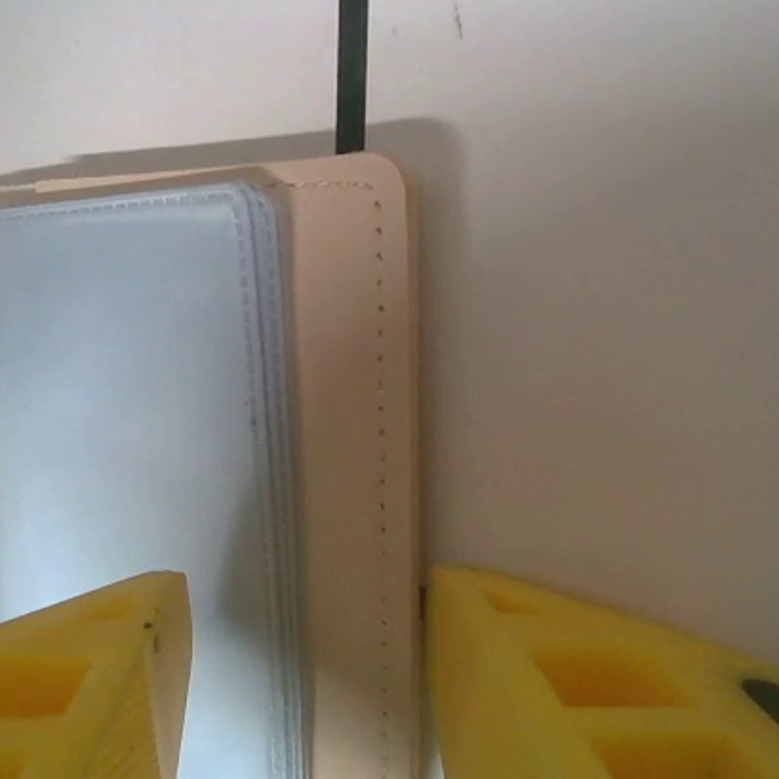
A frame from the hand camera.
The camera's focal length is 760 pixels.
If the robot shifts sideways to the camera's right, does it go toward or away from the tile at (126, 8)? away from
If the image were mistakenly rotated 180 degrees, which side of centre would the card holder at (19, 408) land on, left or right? right
